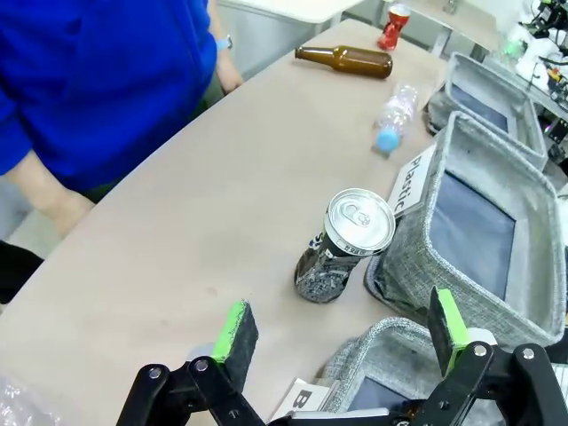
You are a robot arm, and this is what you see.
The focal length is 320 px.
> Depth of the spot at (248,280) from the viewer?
about 12.9 inches
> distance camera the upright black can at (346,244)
about 8.7 inches
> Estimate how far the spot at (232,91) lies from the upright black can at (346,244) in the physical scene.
about 14.8 inches
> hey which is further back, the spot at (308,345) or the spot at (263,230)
the spot at (263,230)
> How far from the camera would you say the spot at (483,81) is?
about 23.9 inches
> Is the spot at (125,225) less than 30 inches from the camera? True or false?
true
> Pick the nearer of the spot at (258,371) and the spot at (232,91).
the spot at (258,371)
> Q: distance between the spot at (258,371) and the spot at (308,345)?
about 2.2 inches
